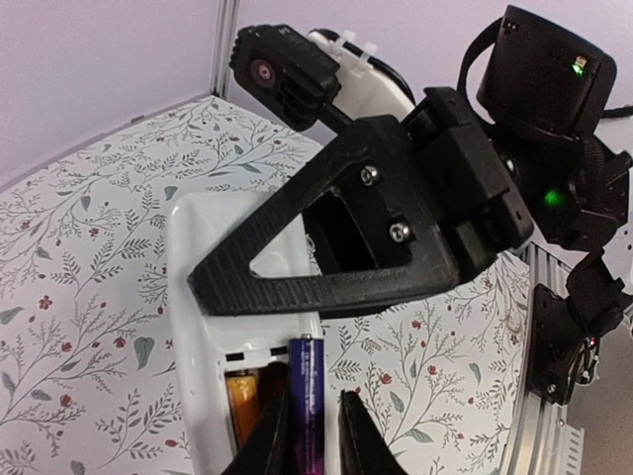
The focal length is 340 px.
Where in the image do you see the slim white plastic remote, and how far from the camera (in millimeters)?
(193,257), 98 millimeters

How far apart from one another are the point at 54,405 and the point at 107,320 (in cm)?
10.0

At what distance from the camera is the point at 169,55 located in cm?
55.2

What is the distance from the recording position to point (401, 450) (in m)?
0.25

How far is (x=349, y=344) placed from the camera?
12.84 inches

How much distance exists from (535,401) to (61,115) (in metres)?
0.78

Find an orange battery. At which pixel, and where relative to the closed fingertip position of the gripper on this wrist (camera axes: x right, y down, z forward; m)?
[242, 401], offset (-0.021, -0.004, -0.005)

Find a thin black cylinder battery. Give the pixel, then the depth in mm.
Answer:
(306, 382), 88 mm

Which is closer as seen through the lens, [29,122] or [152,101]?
[29,122]

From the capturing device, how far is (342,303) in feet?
0.32

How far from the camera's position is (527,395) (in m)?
0.31

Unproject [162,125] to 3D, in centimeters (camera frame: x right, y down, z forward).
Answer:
(-26.9, -19.1, 54.1)

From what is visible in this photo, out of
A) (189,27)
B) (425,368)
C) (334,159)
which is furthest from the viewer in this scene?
(189,27)

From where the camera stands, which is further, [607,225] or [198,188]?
[198,188]

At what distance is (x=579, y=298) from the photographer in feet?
1.01

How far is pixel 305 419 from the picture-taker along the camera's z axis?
0.09 m

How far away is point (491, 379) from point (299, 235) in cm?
33.9

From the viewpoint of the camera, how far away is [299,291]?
9.5 cm

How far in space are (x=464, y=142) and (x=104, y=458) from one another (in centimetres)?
31.4

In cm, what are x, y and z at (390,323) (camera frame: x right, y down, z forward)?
(8.4, 9.9, 35.6)
